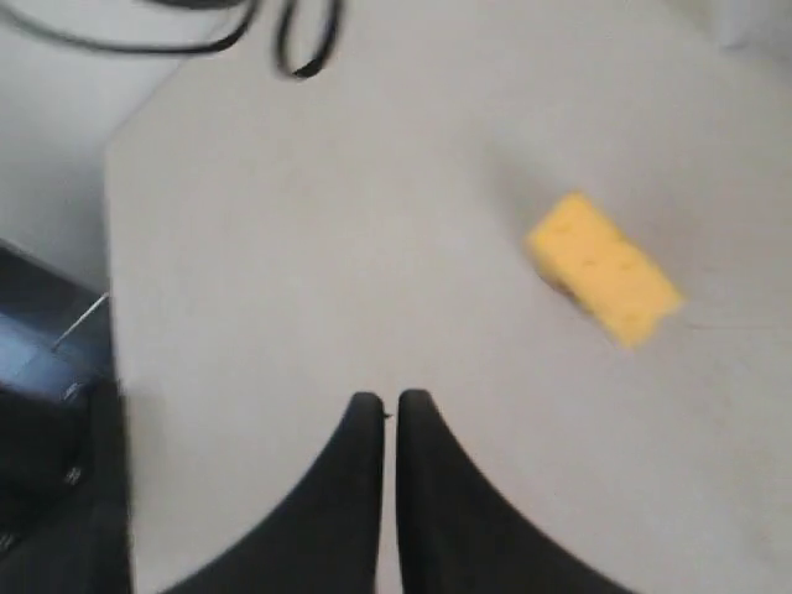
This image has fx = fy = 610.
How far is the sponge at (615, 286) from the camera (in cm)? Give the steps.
Physical size ≈ 7.0 cm
Opposite edges: (545, 218), (656, 325)
Size in the image = √((656 − 545)² + (325 − 218)²) = 154 px
Distance = focal length × physical size / size in the image = 610 × 7.0 / 154 = 27.7 cm
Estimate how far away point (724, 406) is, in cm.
25.1
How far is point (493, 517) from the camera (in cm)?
7.4
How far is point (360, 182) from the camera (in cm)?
46.8
